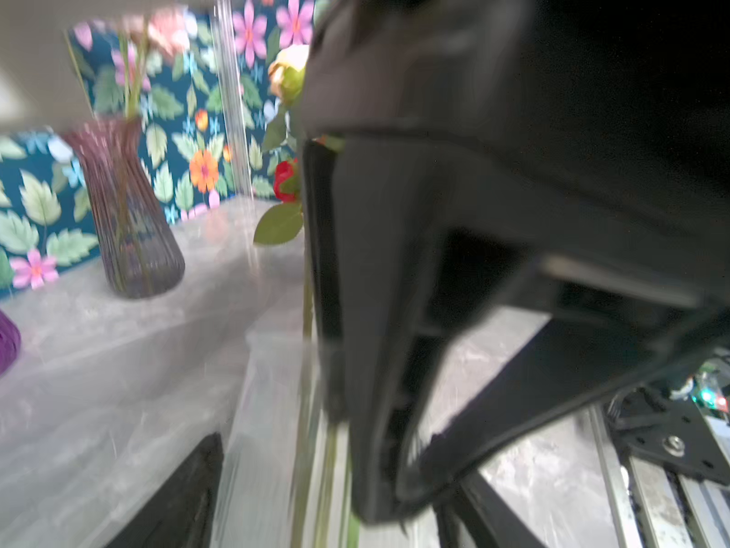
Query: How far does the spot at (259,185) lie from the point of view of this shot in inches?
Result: ~32.1 in
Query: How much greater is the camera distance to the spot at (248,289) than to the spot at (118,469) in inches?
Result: ~8.5 in
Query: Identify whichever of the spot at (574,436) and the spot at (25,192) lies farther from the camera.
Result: the spot at (25,192)
